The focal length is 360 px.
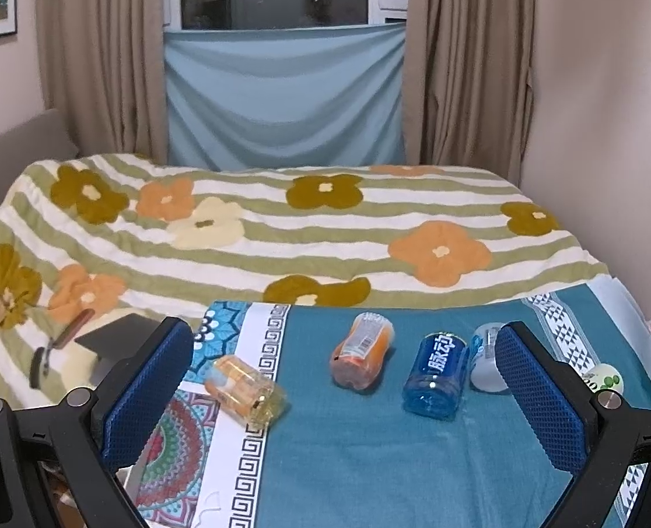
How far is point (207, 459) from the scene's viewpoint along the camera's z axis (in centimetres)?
35.0

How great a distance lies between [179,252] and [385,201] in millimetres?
661

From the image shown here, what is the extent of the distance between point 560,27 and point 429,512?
1522 mm

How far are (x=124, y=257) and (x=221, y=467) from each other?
81.3 cm

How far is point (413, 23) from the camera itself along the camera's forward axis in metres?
1.156

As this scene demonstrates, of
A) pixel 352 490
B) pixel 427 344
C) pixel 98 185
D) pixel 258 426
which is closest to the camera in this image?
pixel 352 490

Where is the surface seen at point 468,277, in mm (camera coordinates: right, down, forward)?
(361, 41, 865)

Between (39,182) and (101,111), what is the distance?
0.514 meters

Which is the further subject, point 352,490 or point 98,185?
point 98,185

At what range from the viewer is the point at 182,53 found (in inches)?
51.10

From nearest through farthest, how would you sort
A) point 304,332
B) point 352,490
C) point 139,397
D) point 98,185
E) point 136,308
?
point 139,397 → point 352,490 → point 304,332 → point 136,308 → point 98,185

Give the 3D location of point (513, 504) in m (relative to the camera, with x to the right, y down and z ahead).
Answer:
(0.190, 0.265, 0.280)

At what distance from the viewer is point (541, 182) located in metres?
1.277

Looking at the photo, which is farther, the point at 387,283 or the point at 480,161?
the point at 480,161

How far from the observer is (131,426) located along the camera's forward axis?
2.94 inches

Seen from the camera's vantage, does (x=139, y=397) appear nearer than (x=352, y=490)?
Yes

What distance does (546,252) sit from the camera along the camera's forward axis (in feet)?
2.884

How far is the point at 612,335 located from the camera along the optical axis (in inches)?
17.15

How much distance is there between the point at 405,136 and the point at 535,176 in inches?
23.98

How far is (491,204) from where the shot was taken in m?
1.144

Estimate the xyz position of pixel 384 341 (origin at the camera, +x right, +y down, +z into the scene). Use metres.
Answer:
(0.071, 0.096, 0.435)

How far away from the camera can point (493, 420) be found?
0.371 metres

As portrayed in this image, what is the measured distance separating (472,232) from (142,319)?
926 mm
